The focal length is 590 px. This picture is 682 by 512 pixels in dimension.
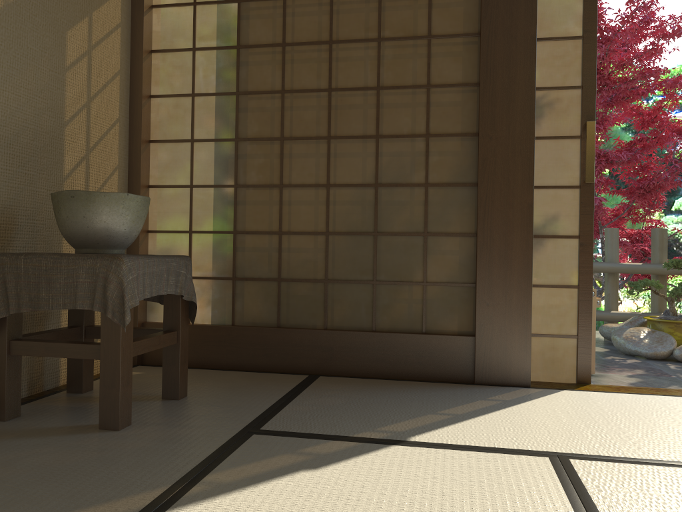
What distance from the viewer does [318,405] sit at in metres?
2.37

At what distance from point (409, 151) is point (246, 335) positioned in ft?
4.20

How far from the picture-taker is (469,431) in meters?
2.06

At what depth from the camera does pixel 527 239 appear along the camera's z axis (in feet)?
9.23

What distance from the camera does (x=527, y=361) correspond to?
2809 millimetres

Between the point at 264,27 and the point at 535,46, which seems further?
the point at 264,27

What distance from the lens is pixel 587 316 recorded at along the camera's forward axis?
9.65 feet

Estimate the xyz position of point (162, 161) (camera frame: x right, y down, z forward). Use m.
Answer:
(-0.99, -0.52, 3.27)

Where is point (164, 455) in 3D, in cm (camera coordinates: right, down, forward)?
(-52, 59, 175)

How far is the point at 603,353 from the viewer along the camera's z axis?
15.0 ft

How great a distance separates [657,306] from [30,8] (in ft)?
17.0

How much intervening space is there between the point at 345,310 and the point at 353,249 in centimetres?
32

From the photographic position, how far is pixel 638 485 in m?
1.58

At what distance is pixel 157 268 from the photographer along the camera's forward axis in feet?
7.20

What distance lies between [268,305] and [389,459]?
153cm

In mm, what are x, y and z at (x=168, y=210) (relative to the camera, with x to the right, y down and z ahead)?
(-951, -252, 3261)

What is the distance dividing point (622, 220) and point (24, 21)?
19.6ft

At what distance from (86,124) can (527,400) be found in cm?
240

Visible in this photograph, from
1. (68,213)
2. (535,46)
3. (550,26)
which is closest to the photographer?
(68,213)

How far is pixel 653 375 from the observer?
12.2 feet

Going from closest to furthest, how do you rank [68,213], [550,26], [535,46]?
[68,213], [535,46], [550,26]

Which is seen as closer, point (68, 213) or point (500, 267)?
point (68, 213)
